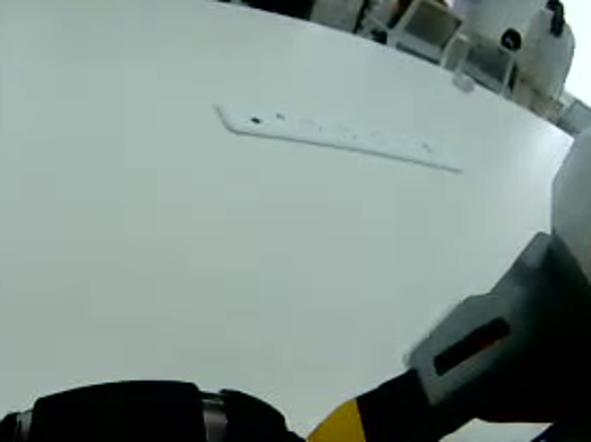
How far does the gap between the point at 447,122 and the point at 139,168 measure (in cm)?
53.9

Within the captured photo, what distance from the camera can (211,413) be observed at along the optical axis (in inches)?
3.36

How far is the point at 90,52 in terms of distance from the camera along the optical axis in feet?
1.380

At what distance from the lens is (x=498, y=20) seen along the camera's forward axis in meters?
5.164

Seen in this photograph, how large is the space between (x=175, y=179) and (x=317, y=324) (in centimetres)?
13.3

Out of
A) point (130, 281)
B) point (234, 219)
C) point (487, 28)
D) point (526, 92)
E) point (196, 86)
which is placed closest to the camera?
point (130, 281)

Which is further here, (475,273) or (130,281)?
(475,273)

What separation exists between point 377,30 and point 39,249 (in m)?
3.432

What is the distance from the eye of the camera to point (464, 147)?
0.608 meters

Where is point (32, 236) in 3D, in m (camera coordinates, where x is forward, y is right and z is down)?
(0.203, -0.134, 0.007)

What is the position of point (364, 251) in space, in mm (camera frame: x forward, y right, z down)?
(303, 47, 20)

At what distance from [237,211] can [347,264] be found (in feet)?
0.255

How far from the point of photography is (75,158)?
0.267 meters

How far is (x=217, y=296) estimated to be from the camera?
0.727 ft

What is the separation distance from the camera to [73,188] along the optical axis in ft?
0.800

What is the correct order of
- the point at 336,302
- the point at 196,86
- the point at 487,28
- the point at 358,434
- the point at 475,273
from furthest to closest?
the point at 487,28, the point at 196,86, the point at 475,273, the point at 336,302, the point at 358,434

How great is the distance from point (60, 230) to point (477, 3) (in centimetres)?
620.7

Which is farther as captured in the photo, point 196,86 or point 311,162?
point 196,86

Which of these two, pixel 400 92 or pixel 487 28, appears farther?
pixel 487 28

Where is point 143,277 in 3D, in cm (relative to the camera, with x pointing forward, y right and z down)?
(21.2, -7.5, 2.8)

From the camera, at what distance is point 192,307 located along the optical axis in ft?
0.689

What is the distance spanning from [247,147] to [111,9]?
0.414 m

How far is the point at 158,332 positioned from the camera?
190 millimetres
